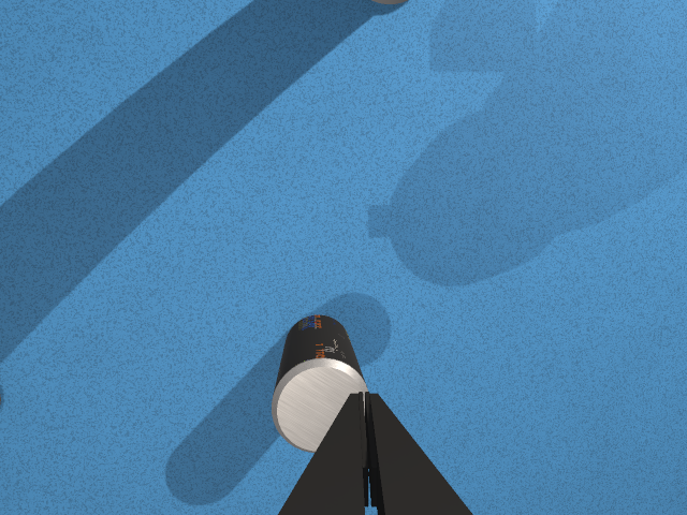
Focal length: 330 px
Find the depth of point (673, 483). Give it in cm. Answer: 39.3
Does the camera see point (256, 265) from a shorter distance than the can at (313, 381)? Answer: No.
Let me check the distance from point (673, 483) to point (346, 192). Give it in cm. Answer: 52.3
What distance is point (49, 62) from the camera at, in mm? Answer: 291
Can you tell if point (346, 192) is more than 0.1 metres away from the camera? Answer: Yes.
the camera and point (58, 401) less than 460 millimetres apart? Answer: Yes.
